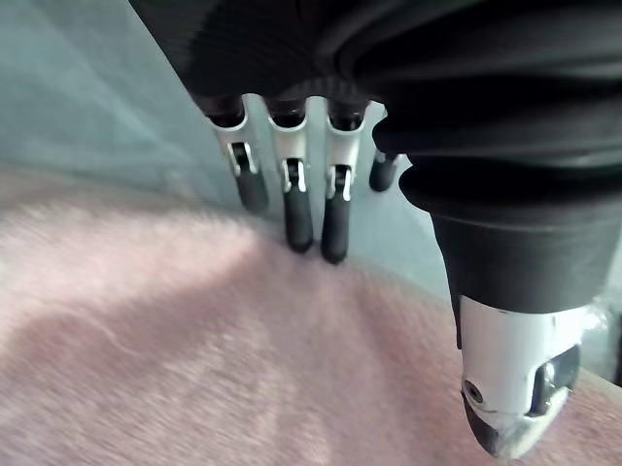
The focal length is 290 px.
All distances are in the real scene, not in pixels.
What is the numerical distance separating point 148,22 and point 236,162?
0.062 meters

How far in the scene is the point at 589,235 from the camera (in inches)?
2.01

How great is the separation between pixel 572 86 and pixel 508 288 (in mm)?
37

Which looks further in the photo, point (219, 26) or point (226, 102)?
point (226, 102)

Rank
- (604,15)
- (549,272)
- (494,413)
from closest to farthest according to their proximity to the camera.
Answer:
(604,15)
(549,272)
(494,413)

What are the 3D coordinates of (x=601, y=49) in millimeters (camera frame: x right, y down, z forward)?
(39, -27, 40)

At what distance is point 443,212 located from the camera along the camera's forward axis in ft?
0.209

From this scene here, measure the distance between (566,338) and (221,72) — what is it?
4.34 inches

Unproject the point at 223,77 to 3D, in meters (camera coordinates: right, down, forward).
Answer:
(-0.030, -0.050, 0.088)

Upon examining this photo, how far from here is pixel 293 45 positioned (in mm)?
66

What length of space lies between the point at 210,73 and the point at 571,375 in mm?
125

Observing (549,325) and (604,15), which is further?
(549,325)

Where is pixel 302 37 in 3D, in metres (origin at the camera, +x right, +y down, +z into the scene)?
(-0.004, -0.044, 0.063)

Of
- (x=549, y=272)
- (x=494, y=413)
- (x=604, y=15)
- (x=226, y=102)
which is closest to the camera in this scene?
(x=604, y=15)

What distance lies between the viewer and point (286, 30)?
6.3 centimetres

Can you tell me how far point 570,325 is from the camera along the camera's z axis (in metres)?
0.061

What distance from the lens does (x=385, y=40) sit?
0.055 m

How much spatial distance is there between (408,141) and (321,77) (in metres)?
0.031

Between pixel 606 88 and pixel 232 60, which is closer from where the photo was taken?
pixel 606 88

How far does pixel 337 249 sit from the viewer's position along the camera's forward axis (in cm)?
13.9

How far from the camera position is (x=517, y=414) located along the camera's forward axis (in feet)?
0.241

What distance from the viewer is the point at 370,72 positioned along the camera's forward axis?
0.062 meters
